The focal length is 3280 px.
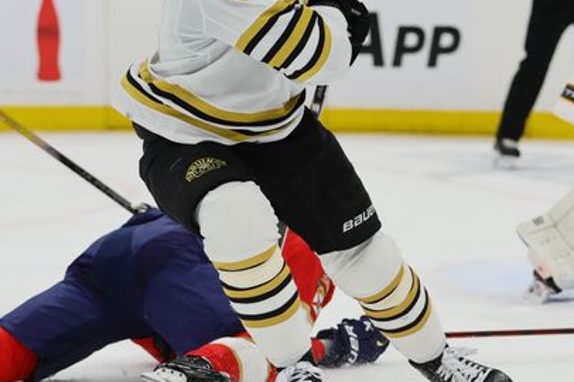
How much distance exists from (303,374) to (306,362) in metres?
0.09

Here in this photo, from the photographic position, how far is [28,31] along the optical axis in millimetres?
14204

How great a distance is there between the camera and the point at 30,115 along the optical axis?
14.3 m

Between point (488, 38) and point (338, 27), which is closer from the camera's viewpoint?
point (338, 27)

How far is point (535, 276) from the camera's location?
7.31 meters

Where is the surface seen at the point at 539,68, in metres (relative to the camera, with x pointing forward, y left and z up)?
(11.98, -0.92, 0.45)

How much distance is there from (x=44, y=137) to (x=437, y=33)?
1699 millimetres

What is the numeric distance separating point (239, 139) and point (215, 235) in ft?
0.85

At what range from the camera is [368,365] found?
5917 mm

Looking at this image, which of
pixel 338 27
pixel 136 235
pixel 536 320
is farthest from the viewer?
pixel 536 320

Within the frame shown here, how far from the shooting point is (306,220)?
4.97 meters

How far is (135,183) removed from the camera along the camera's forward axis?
1124 cm

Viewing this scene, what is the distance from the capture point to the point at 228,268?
4761mm

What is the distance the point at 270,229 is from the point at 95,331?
2.60ft

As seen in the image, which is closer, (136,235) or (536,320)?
(136,235)

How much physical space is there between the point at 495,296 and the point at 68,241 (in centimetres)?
181

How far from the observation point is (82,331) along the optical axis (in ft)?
18.0

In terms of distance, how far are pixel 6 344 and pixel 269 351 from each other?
2.60 ft

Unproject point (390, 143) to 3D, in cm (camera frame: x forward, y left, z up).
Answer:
(1335, -42, 19)

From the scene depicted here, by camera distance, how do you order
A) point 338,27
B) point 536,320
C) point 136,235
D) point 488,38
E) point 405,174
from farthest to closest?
point 488,38, point 405,174, point 536,320, point 136,235, point 338,27

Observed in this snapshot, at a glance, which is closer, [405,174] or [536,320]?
[536,320]

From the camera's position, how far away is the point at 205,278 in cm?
546

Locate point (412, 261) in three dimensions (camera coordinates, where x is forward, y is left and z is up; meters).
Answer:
(8.32, -0.32, -0.18)
